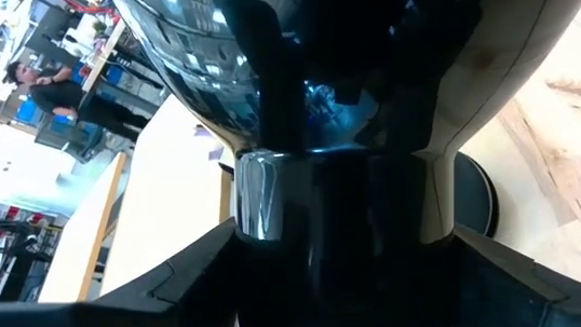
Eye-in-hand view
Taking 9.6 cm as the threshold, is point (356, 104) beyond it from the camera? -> No.
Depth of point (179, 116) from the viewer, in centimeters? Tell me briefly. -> The distance between the lens and point (179, 116) is 138.9 cm.
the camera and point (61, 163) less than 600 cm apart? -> Yes.
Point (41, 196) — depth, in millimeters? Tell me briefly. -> In this image, the depth of point (41, 196) is roughly 3684 mm.
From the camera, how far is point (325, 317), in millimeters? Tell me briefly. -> Point (325, 317) has a depth from the camera of 74 mm.
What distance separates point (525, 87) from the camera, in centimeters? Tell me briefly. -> Point (525, 87) has a depth from the camera of 35.4 cm.
